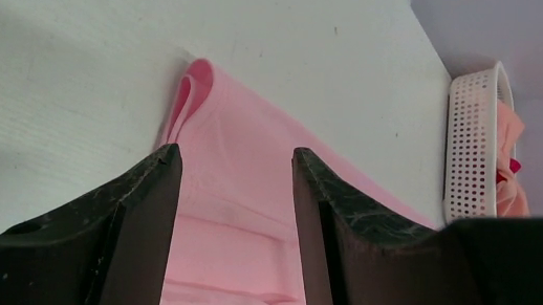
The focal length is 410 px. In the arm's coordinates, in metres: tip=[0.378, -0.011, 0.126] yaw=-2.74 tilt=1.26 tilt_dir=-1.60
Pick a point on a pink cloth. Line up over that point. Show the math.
Pink cloth: pixel (233, 291)
Spot straight below the gripper: (77, 161)
Offset right in the image ≈ 0.130 m
Offset up in the image ≈ -0.091 m
Image right, in the arm's axes = (cos(yaw), sin(yaw)) = (cos(-2.74), sin(-2.74)) = (-0.920, -0.391)
Image up, in the arm's axes = (-sin(yaw), cos(yaw)) = (0.391, -0.920)
Move = offset right × image right + offset up × image up = 0.130 × (-0.920, -0.391) + (-0.091) × (0.391, -0.920) = (-0.155, 0.033) m
New position = tip + move = (0.378, -0.011) + (-0.155, 0.033) = (0.223, 0.022) m
Length of the move = √((-0.155)² + 0.033²) = 0.158 m
Lined up already (within 0.02 m)? 0.158 ≥ 0.02, so no
